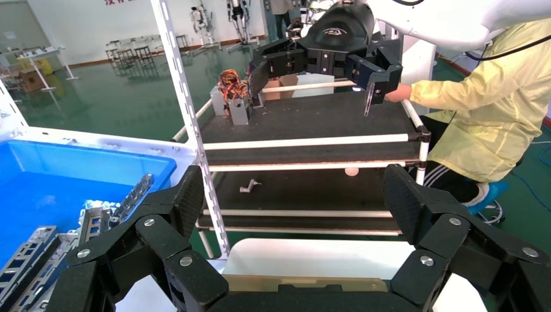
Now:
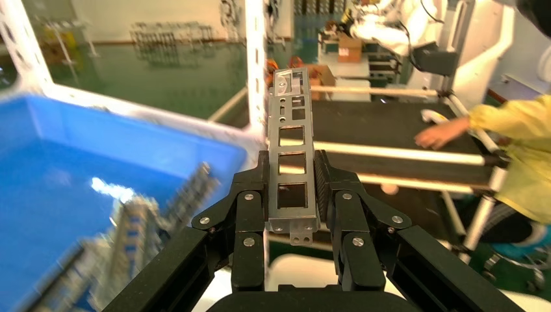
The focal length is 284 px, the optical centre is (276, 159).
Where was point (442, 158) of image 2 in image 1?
[377, 140]
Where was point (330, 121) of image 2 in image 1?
[287, 118]
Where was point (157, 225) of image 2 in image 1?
[110, 221]
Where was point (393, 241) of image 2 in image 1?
on the gripper
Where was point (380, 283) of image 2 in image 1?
on the gripper
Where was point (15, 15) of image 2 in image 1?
out of view
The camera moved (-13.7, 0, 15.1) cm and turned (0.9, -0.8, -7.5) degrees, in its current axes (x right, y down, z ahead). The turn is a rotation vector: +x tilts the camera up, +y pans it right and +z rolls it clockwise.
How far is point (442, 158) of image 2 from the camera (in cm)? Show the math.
In image 1: (377, 140)
Lens distortion: small
Without the rotation = (377, 140) rotated by (-0.9, 0.8, 7.5) degrees = (383, 158)
Disparity in x = 383 − 442 = -59 px
Pixels from centre = 383 − 276 = 107 px
Depth = (focal length × move right − pixels from centre × move ahead) / disparity = (284 × (-13.7) − 107 × 15.1) / (-59) = (-3890.8 − 1615.7) / (-59) = -5506.5 / (-59) = 93.3 cm
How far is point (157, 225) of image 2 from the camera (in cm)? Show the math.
In image 1: (110, 221)
Lens distortion: small
Without the rotation = (110, 221) rotated by (-0.9, 0.8, 7.5) degrees = (108, 203)
Disparity in x = 108 − 157 = -49 px
Pixels from centre = 108 − 276 = -168 px
Depth = (focal length × move right − pixels from centre × move ahead) / disparity = (284 × (-13.7) − (-168) × 15.1) / (-49) = (-3890.8 − (-2536.8)) / (-49) = -1354 / (-49) = 27.6 cm
